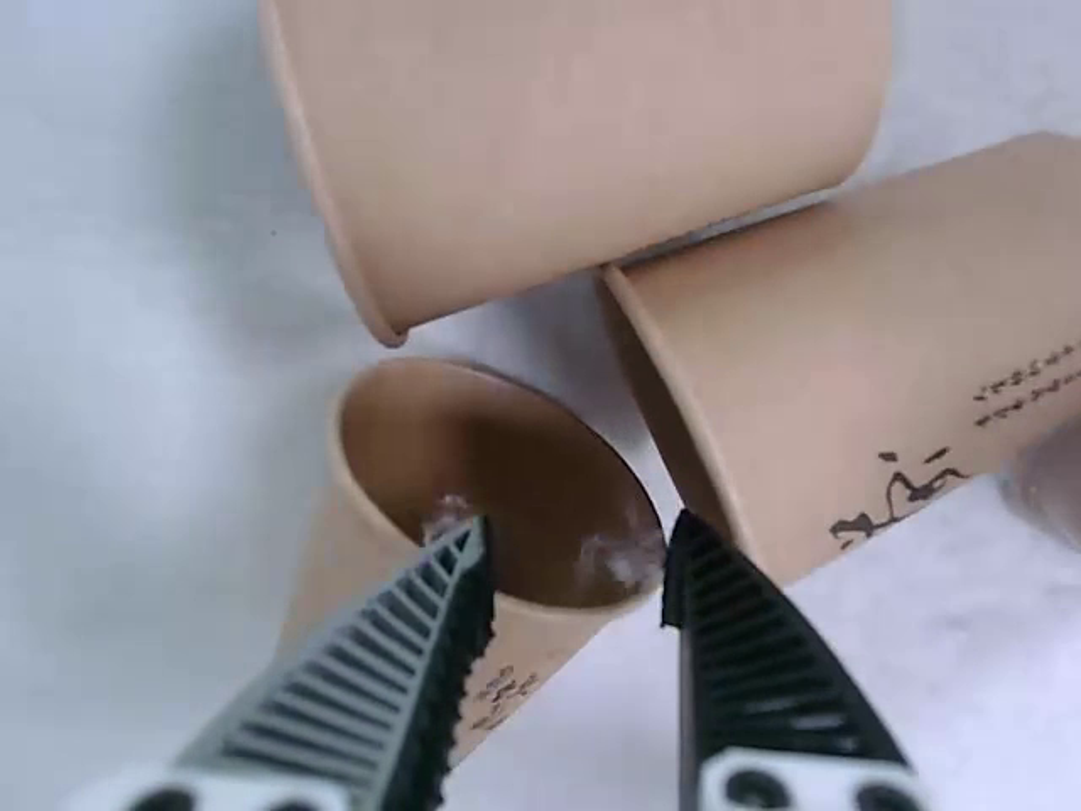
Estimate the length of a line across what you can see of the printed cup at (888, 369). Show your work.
True size ≈ 5.6 cm
Endpoints: (835, 200), (930, 499)
Size in pixels = √((930 − 835)² + (499 − 200)²) = 314 px
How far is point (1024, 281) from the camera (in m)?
0.130
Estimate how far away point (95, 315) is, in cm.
17.1
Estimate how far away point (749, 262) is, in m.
0.131
